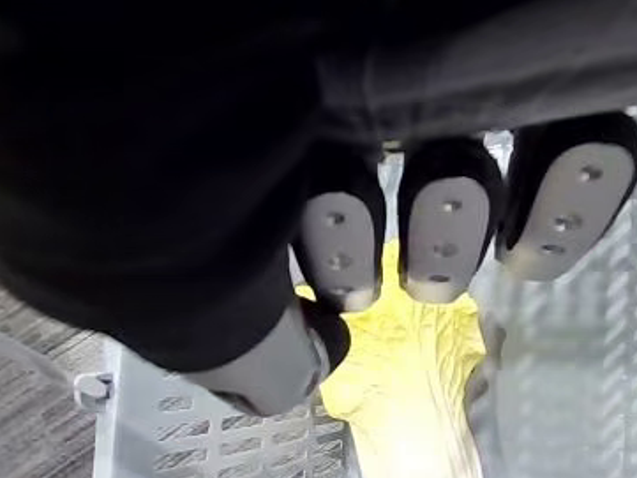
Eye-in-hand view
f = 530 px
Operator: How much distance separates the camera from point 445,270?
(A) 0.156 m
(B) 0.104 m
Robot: B
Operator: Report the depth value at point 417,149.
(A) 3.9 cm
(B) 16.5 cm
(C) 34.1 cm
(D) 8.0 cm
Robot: D
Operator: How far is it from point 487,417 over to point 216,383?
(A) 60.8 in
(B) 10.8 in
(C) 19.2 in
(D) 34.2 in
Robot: B
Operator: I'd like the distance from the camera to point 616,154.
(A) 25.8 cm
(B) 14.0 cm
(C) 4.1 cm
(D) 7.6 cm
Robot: D
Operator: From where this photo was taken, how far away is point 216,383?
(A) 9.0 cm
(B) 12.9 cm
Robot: A
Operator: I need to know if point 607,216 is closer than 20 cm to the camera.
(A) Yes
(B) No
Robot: A
